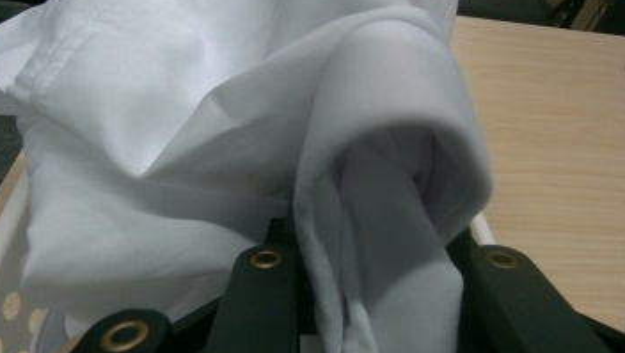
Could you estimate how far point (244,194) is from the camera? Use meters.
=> ~0.103 meters
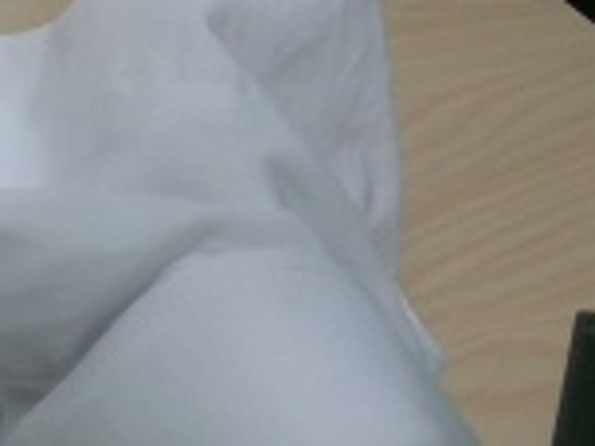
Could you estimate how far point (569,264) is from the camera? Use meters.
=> ~0.325 meters
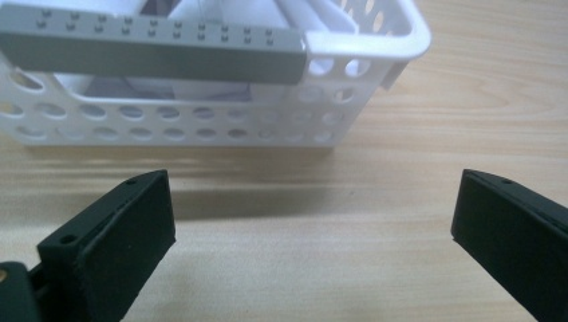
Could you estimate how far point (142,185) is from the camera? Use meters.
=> ~0.076 meters
